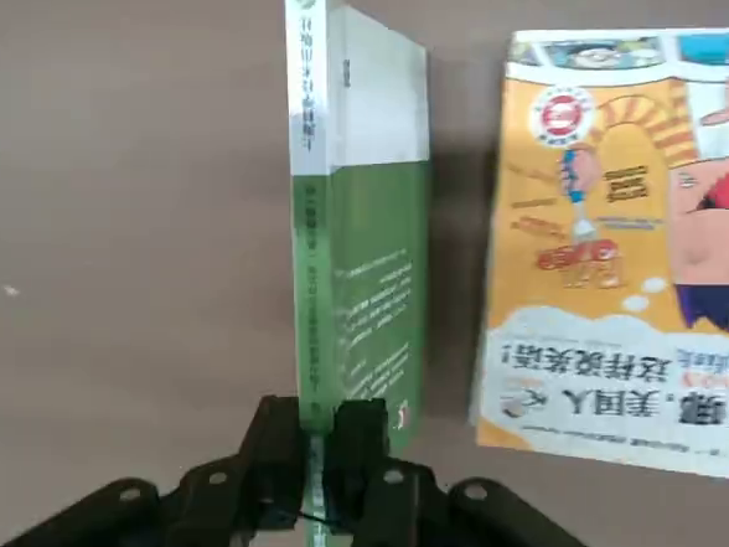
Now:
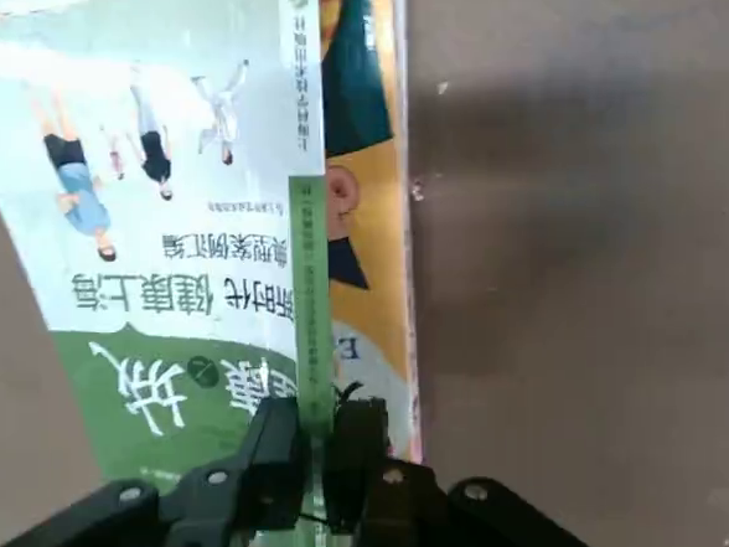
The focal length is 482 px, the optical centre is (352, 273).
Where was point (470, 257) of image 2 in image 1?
out of view
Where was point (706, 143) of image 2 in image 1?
out of view
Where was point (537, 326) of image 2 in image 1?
out of view
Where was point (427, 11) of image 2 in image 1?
out of view
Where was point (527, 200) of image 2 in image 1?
out of view
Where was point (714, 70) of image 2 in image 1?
out of view
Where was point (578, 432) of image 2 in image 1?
out of view
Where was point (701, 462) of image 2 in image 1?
out of view
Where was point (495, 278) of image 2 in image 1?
out of view
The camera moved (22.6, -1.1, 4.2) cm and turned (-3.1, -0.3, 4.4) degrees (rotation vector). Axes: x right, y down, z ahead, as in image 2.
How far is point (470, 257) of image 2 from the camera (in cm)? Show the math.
Match in image 1: out of view, so can't triangulate
Depth ≈ 20.3 cm
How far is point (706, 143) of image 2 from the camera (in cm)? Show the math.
Match in image 1: out of view, so can't triangulate
Depth ≈ 16.8 cm
